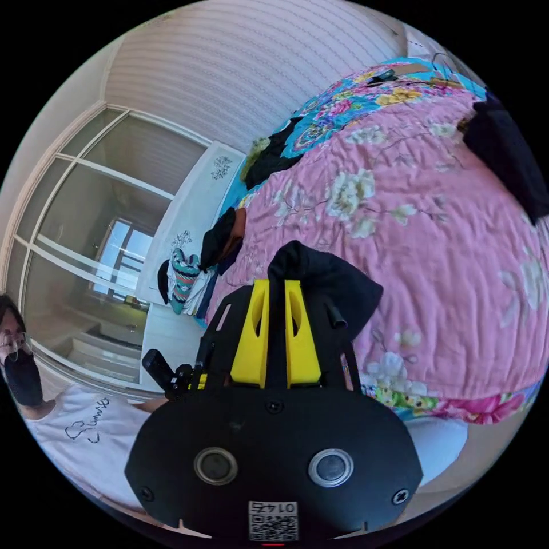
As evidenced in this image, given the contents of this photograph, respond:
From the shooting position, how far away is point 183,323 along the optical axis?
4.676 feet

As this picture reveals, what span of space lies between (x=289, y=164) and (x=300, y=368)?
93.5 centimetres

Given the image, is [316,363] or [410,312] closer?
[316,363]

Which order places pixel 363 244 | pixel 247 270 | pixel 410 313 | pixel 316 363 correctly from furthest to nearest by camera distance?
pixel 247 270 > pixel 363 244 > pixel 410 313 > pixel 316 363

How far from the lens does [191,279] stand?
2.906 ft

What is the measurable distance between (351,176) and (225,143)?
6.827 feet

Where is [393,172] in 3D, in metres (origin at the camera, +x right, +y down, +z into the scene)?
(0.304, -0.275, 0.288)

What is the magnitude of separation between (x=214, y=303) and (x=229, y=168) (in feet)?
5.442

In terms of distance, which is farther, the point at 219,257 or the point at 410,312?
the point at 219,257

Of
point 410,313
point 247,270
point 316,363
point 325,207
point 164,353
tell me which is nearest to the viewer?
point 316,363

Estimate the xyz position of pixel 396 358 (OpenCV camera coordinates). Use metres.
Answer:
(0.205, 0.131, 0.205)

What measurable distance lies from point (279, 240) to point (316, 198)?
203 mm

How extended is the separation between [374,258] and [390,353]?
0.185 meters

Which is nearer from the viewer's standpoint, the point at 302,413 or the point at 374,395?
the point at 302,413

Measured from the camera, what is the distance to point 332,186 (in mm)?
446

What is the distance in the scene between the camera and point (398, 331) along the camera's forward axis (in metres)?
0.217

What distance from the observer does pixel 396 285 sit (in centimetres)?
24.1

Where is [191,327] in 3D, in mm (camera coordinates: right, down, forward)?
(-838, 478, 1468)

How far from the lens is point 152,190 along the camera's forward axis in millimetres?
1189

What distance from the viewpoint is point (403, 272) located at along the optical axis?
23.5 cm

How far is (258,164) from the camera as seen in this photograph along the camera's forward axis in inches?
41.10

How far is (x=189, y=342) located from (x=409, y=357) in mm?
1730

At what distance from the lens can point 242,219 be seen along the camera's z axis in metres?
0.893
